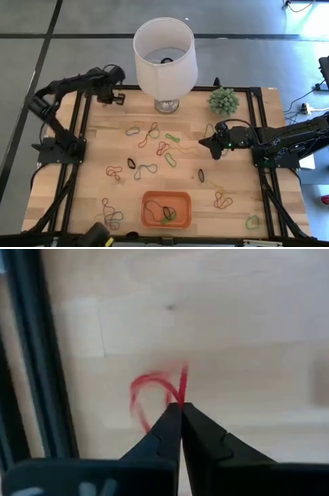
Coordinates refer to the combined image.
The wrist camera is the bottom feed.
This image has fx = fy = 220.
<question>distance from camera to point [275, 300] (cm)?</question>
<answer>15.2 cm.</answer>
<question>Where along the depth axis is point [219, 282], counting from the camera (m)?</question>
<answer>0.154 m.</answer>
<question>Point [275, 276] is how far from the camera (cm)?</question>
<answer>14.9 cm.</answer>
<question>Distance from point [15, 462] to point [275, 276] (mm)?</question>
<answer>260 mm.</answer>
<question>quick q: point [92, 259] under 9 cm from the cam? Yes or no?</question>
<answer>No.</answer>
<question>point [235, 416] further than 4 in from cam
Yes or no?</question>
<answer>Yes.</answer>
